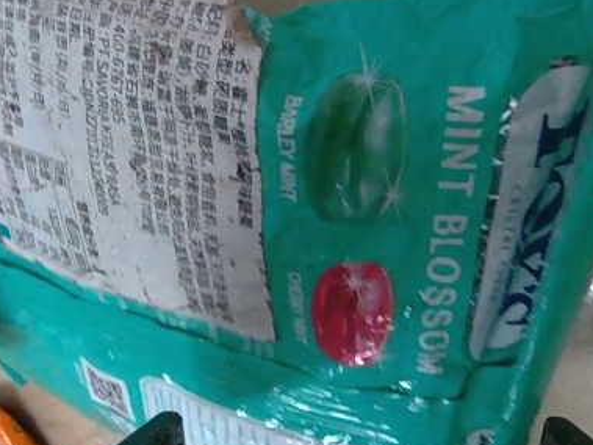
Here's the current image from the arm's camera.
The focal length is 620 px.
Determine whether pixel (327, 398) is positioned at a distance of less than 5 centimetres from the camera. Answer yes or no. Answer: no
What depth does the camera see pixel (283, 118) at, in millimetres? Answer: Around 69 millimetres.
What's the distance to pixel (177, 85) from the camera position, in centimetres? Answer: It's roughly 7.3 centimetres from the lens.
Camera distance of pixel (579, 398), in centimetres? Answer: It's about 10.8 centimetres away.
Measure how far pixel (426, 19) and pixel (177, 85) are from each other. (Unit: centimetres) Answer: roughly 2.9 centimetres
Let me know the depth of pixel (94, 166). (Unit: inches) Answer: It's roughly 3.4 inches from the lens.
